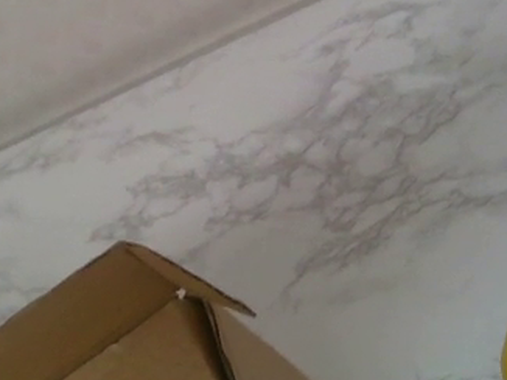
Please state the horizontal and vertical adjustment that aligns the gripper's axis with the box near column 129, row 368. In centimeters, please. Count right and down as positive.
-2.9, 12.3
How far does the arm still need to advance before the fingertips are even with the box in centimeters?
10.3
